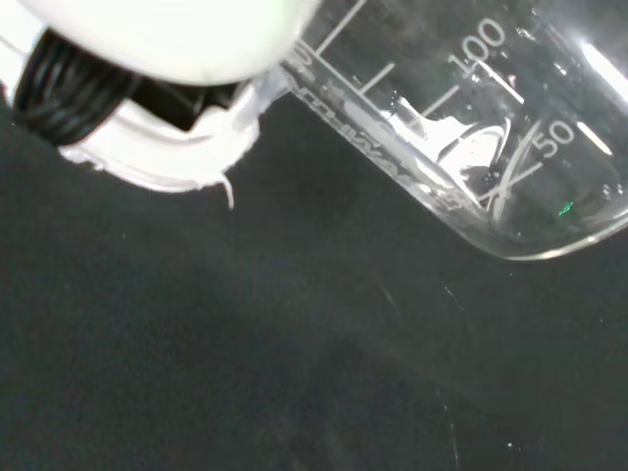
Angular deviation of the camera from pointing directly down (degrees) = 30
